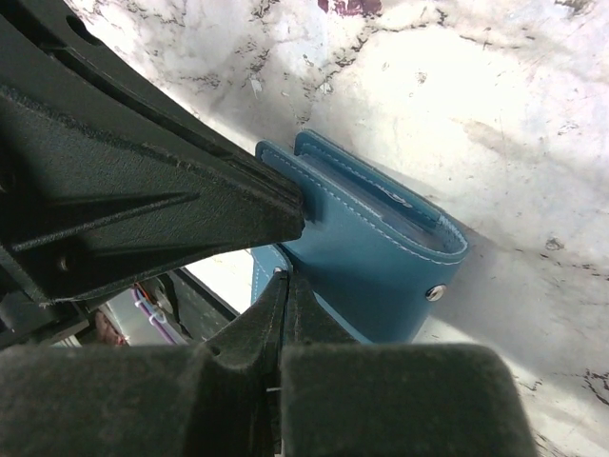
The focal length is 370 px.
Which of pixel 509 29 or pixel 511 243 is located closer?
pixel 509 29

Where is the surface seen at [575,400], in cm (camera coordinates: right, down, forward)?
(8.2, 5.1, 11.2)

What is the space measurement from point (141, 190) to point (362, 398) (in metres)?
0.091

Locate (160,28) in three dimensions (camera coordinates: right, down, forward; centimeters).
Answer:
(-6.6, -9.1, 16.6)

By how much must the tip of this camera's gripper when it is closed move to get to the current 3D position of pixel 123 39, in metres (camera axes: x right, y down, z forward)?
(-0.091, -0.121, 0.046)

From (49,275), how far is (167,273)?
266 mm

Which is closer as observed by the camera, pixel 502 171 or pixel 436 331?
pixel 502 171

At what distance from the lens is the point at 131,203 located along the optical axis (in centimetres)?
10.3

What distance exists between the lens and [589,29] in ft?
0.229

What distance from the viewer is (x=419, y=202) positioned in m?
0.113

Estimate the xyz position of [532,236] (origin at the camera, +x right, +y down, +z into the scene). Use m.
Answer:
(0.059, 0.001, 0.096)

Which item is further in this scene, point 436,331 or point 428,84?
point 436,331

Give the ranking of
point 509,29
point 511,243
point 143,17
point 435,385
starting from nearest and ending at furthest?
point 435,385, point 509,29, point 511,243, point 143,17

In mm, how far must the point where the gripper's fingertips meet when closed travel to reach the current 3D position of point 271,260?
15

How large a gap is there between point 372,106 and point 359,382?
0.095 m

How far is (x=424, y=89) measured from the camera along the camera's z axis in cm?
9.7

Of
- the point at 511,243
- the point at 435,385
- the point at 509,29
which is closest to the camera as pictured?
the point at 435,385

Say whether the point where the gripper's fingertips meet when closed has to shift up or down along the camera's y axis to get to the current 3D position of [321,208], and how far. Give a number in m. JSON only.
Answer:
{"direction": "up", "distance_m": 0.027}

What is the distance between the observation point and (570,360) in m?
0.106

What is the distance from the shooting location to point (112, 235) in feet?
0.368

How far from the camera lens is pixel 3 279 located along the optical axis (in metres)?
0.102

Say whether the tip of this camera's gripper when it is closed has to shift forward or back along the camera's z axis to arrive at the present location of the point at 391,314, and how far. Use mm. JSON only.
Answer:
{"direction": "back", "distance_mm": 28}

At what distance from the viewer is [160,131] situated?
96 mm

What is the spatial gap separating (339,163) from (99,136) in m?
0.071

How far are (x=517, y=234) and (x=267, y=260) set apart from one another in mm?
96

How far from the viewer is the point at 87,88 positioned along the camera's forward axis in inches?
3.43

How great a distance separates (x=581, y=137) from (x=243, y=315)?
0.090 meters
